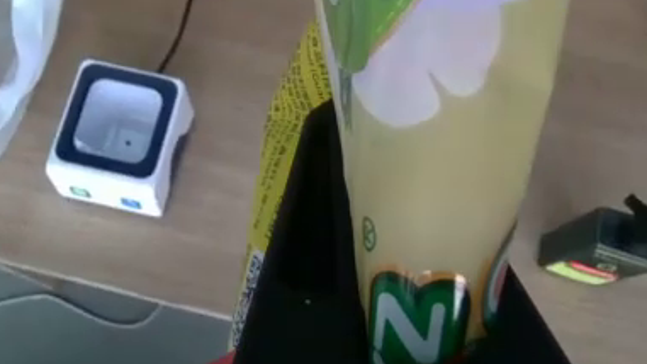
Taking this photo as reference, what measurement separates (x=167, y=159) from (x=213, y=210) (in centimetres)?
6.7

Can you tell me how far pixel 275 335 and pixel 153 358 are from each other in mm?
1112

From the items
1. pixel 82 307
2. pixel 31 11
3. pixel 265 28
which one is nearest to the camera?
pixel 31 11

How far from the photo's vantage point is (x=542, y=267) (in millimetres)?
543

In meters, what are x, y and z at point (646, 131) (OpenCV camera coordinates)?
(0.350, -0.055, 0.602)

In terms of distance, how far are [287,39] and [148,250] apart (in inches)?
9.96

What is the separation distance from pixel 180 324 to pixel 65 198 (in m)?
0.670

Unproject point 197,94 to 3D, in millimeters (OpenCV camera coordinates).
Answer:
(-126, -87, 542)

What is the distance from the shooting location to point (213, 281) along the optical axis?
0.494m

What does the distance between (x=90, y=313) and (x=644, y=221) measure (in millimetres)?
990

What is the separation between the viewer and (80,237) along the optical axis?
1.592 feet

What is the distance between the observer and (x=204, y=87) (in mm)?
544

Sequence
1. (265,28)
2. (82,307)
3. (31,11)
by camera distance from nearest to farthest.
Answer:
(31,11), (265,28), (82,307)

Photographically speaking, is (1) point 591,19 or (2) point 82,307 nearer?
(1) point 591,19

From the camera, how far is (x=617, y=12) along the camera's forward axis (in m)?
0.624

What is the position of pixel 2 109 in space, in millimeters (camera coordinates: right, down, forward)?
(-262, -59, 437)

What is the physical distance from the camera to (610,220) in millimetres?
456

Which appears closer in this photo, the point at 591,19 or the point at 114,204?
the point at 114,204

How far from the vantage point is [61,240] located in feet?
1.582

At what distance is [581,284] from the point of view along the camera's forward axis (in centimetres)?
54.5

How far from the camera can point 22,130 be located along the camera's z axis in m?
0.505

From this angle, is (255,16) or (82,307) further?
(82,307)

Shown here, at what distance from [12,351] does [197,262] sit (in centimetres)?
78.2
